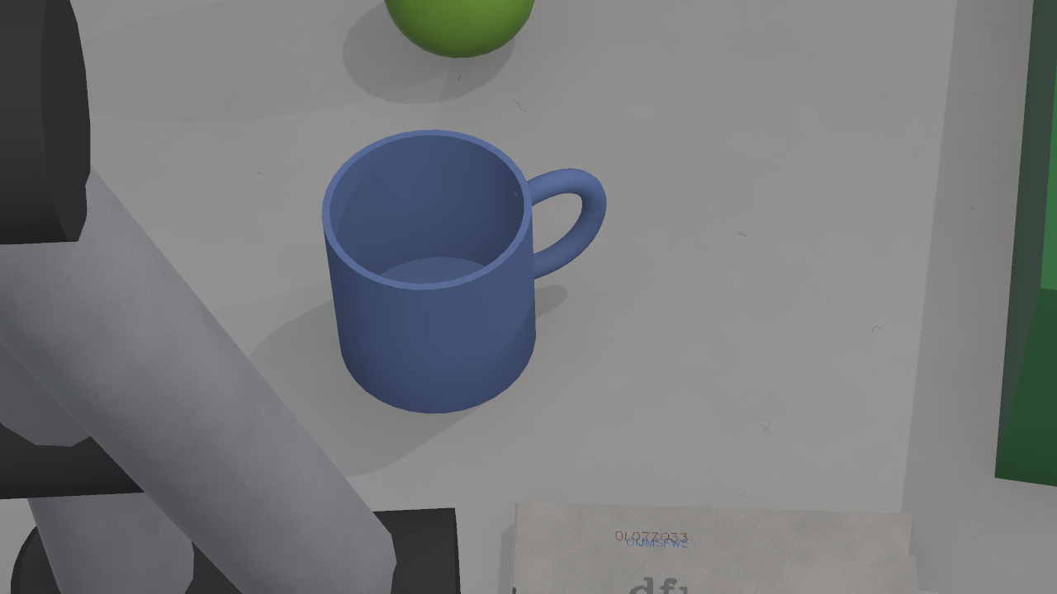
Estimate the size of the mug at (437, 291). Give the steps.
Physical size ≈ 11.3 cm
Edge pixels: (401, 408), (484, 141)
Size in the image = √((484 − 401)² + (408 − 141)²) = 280 px
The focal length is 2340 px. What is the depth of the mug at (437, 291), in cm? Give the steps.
Depth = focal length × physical size / size in the image = 2340 × 11.3 / 280 = 94.4 cm
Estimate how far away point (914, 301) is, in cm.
97.1
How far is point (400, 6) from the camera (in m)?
1.029
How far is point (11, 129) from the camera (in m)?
0.559
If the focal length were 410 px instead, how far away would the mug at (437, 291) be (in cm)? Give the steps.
Depth = focal length × physical size / size in the image = 410 × 11.3 / 280 = 16.5 cm
